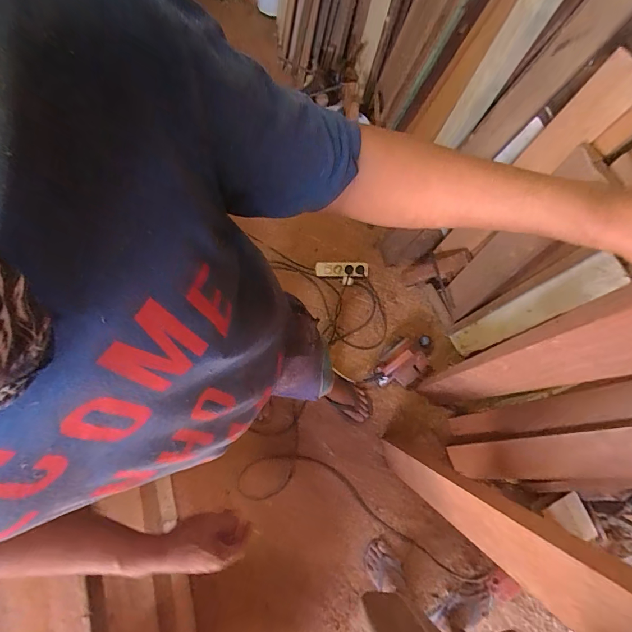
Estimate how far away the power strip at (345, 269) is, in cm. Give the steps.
Edge pixels: (314, 270), (368, 270)
Actual size ~ 21.6 cm
Size in pixels = 368 - 314 = 54 px
Focal length ~ 380 px
Distance from the camera = focal length * actual size / size in pixels = 380 * 21.6 / 54 = 152.0 cm
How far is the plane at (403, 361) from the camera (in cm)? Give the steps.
Edge pixels: (378, 386), (430, 338)
Actual size ~ 26.0 cm
Size in pixels = sqrt((430 - 378)**2 + (386 - 338)**2) = 71 px
Distance from the camera = focal length * actual size / size in pixels = 380 * 26.0 / 71 = 139.2 cm
